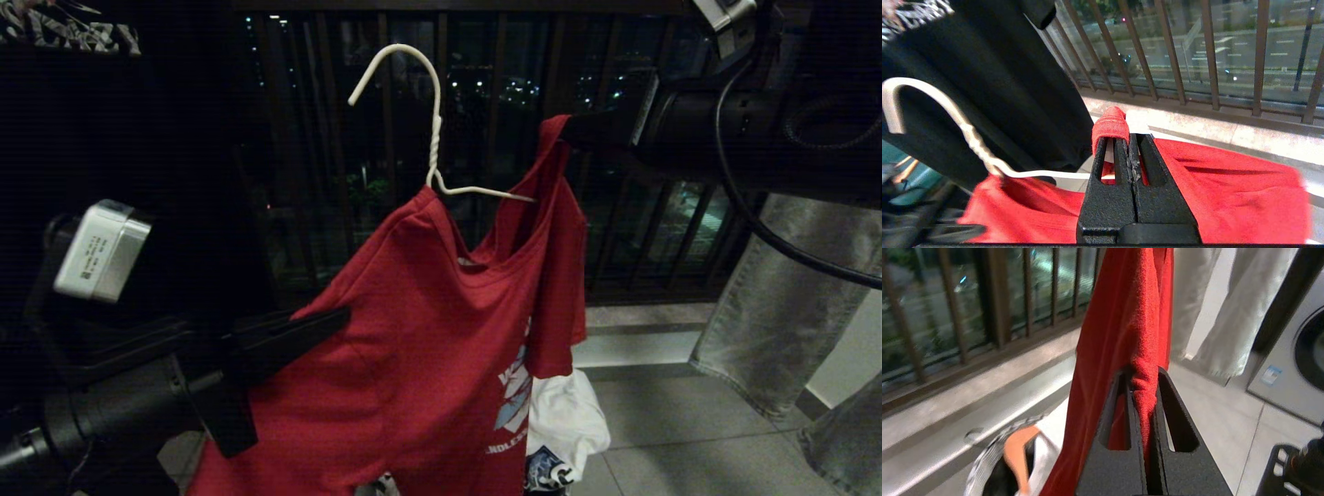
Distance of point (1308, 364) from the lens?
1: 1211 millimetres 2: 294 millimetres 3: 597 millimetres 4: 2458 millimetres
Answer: 1
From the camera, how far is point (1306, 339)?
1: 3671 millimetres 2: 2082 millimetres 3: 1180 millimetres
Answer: 3
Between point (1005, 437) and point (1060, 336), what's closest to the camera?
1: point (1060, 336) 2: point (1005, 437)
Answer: 2
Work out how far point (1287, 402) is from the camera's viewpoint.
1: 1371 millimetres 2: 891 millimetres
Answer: 1
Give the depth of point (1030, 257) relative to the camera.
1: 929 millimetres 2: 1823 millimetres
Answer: 1
